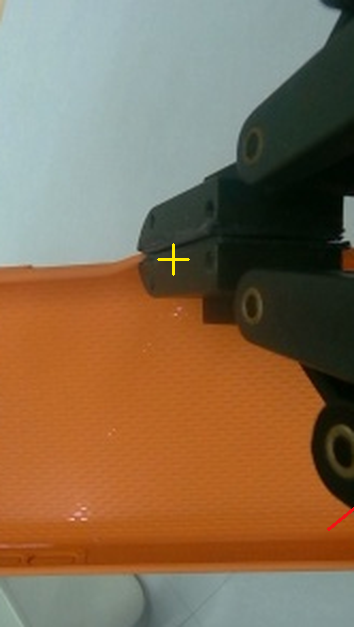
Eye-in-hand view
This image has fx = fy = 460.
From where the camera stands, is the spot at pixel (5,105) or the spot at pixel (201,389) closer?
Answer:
The spot at pixel (201,389).
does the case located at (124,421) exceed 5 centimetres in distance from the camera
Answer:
Yep.
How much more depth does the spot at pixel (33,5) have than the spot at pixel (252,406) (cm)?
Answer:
22.6 centimetres.
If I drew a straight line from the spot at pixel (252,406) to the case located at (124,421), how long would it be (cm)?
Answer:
3.0 centimetres.
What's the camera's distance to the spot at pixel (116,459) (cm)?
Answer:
10.9 centimetres.
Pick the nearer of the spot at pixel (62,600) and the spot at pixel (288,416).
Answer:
The spot at pixel (288,416).
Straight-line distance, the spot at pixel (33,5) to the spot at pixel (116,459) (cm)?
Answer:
35.6 centimetres.
